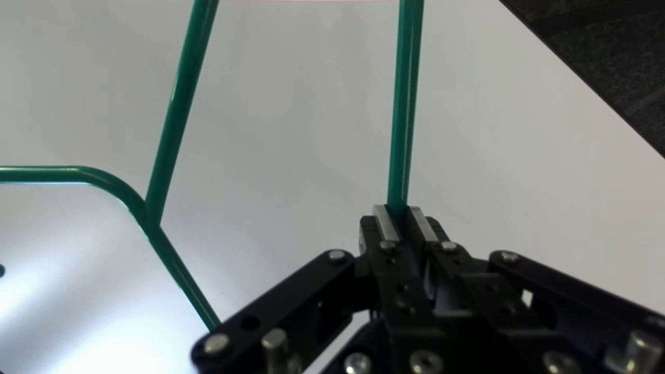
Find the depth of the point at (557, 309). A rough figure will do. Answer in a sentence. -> From where the picture was taken, the point at (557, 309) is about 0.11 m away.
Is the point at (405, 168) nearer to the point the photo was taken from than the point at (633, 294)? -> Yep.
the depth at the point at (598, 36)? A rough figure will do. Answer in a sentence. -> The camera is separated from the point at (598, 36) by 0.81 m.
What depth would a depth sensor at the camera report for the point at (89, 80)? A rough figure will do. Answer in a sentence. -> Seen from the camera, the point at (89, 80) lies at a depth of 0.34 m.
